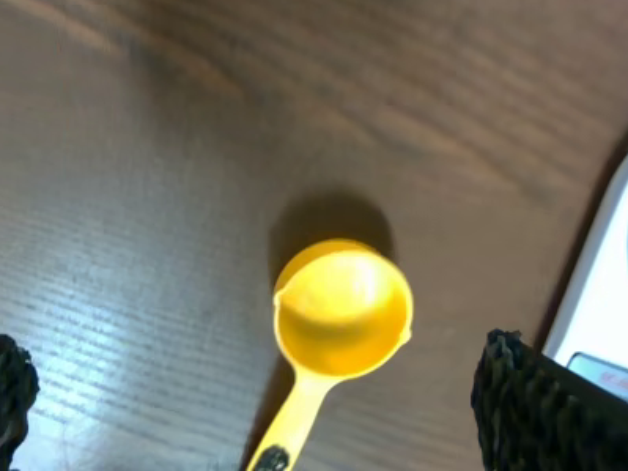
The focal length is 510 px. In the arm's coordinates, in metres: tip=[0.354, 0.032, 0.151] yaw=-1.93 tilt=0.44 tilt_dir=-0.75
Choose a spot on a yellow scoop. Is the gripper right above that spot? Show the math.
Yellow scoop: pixel (343, 295)
Where the gripper would land: (201, 237)
Error right in the image ≈ 0.072 m
Error up in the image ≈ -0.031 m
Image right, in the arm's axes = (cos(yaw), sin(yaw)) = (cos(-1.93), sin(-1.93)) = (-0.352, -0.936)
Image up, in the arm's axes = (-sin(yaw), cos(yaw)) = (0.936, -0.352)
Move = error right × image right + error up × image up = 0.072 × (-0.352, -0.936) + (-0.031) × (0.936, -0.352) = (-0.054, -0.056) m
Goal = tip + move = (0.354, 0.032) + (-0.054, -0.056) = (0.300, -0.024) m
Length of the move = √((-0.054)² + (-0.056)²) = 0.078 m
Lined up (within 0.02 m)? 0.078 ≥ 0.02, so no
